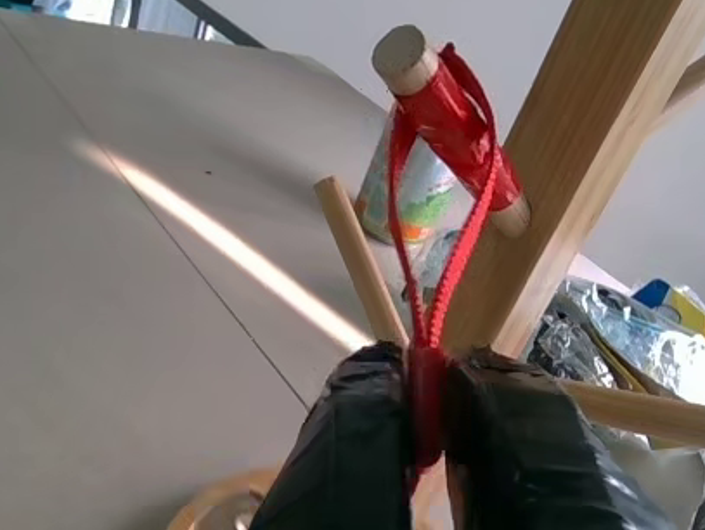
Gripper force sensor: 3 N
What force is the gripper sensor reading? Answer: The gripper force sensor reads 3 N.
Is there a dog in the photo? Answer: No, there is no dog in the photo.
Would you say the spot at column 328, row 189 sits under 80 mm away from the camera? Answer: No.
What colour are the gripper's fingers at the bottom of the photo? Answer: The gripper's fingers are black.
If I'm looking through this camera, how far away is the spot at column 217, row 466? Give it in millimetres. Answer: 275
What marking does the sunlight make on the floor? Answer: A bright diagonal streak
closer one? the spot at column 245, row 465 / the spot at column 581, row 236 Answer: spot at column 581, row 236
Tell me the distance from the camera to the spot at column 437, row 141. Give it in millimetres. Answer: 113
